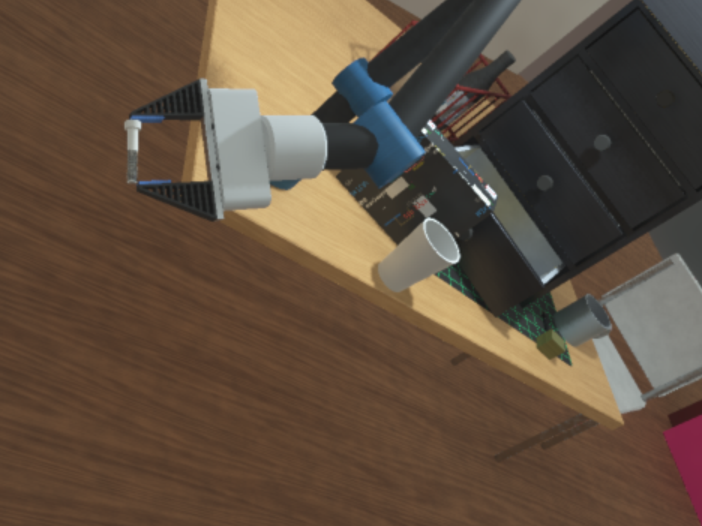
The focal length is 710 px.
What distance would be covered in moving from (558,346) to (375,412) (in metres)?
1.111

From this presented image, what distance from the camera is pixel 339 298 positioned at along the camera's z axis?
8.181 feet

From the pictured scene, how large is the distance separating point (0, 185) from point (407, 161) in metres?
1.442

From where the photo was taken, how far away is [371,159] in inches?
24.58

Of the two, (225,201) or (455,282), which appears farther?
(455,282)

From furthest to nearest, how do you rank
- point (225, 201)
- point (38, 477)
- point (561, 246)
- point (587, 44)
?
point (38, 477) > point (561, 246) > point (587, 44) > point (225, 201)

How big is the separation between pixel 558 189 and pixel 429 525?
1.328 meters

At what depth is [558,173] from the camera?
1.244 meters

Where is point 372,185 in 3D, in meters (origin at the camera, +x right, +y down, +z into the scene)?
(0.034, -0.122, 1.096)

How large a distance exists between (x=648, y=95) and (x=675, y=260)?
1.694 m

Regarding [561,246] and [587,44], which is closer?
[587,44]

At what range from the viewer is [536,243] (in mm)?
1360

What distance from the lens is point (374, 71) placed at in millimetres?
874

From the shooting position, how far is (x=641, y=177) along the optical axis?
1.179m

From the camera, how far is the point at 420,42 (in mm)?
860

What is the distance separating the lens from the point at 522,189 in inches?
50.49

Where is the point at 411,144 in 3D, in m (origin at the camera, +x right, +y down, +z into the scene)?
(0.055, -0.106, 0.627)
